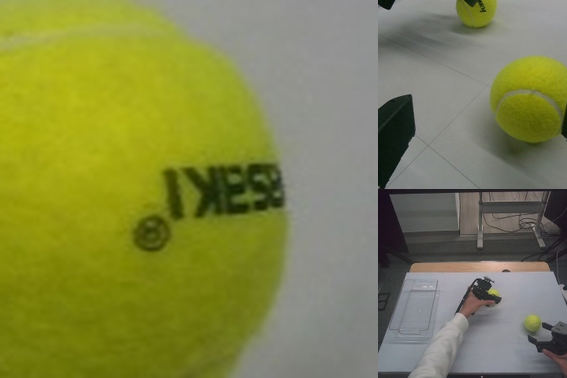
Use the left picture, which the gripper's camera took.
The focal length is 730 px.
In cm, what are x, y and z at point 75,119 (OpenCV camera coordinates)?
(-1.2, -0.7, 7.6)

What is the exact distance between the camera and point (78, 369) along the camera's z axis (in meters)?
0.079

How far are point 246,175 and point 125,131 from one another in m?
0.017

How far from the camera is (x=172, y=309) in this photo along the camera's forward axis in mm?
81

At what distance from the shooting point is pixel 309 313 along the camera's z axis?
150mm

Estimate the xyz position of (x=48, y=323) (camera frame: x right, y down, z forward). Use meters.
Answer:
(-0.015, 0.014, 0.076)

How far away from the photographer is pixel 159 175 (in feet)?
0.257

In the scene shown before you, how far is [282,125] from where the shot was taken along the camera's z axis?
0.163 meters

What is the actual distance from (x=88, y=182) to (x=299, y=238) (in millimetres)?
87

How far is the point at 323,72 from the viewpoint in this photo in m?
0.172

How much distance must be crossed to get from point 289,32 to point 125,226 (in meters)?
0.109

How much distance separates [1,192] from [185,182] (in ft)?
0.065

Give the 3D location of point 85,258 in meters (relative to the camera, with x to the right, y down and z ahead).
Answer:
(-0.011, 0.007, 0.075)

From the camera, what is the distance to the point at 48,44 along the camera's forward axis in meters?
0.080

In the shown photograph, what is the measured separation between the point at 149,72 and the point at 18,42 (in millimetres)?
15

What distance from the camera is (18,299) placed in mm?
75

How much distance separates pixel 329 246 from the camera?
0.513ft
